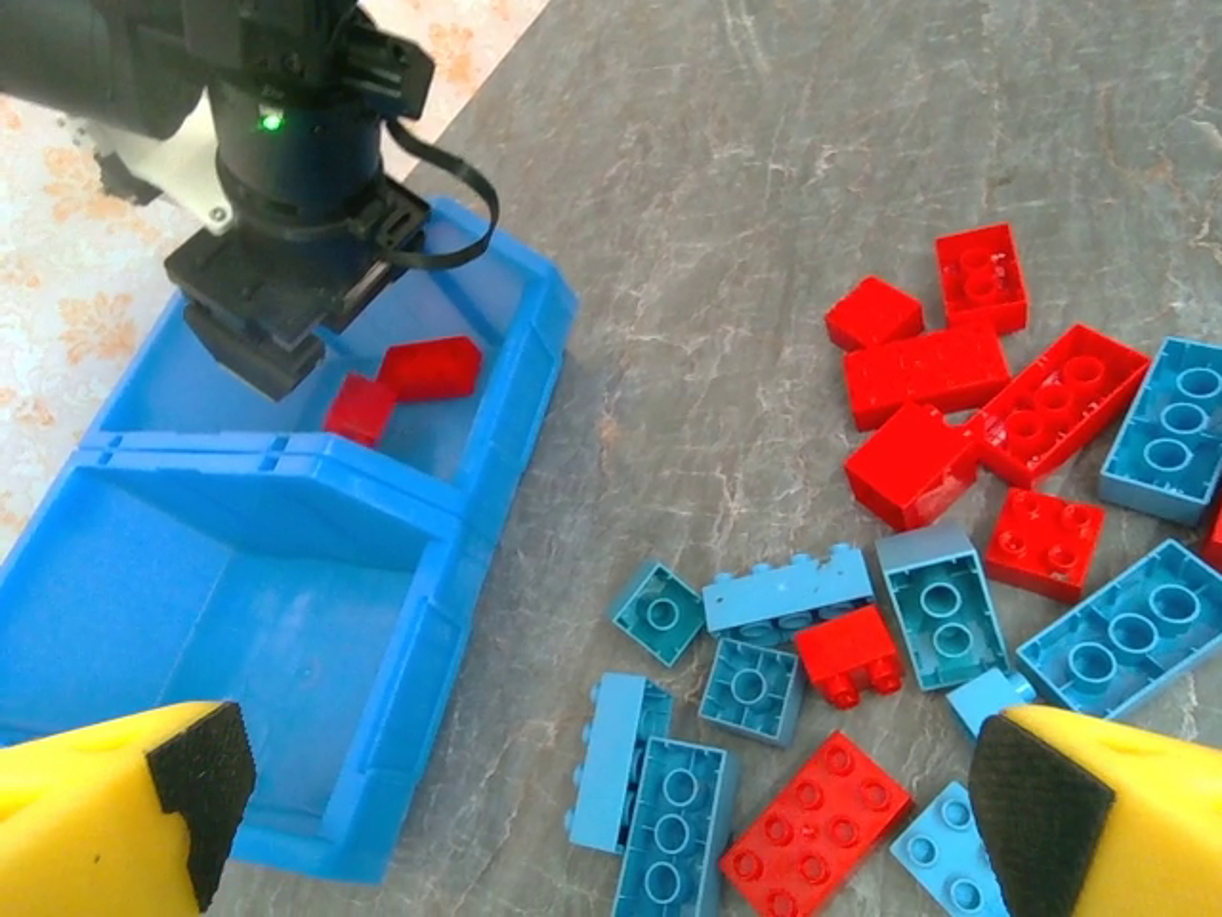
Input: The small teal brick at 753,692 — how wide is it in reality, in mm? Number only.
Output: 36
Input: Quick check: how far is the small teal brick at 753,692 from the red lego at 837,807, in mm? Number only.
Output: 51
